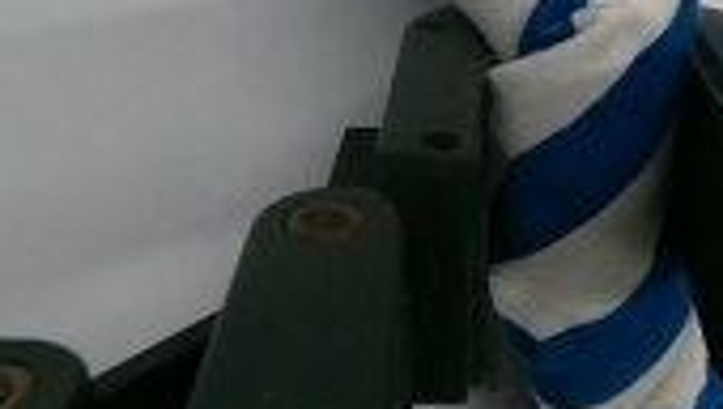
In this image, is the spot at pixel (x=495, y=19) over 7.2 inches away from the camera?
no
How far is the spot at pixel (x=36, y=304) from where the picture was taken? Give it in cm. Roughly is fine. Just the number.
10
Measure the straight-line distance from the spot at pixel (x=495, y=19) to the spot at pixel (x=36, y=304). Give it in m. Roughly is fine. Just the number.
0.06
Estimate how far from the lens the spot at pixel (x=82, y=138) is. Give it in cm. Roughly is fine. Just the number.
10
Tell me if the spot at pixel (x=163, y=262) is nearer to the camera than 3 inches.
no
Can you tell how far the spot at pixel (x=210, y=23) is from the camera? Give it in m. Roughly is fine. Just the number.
0.10
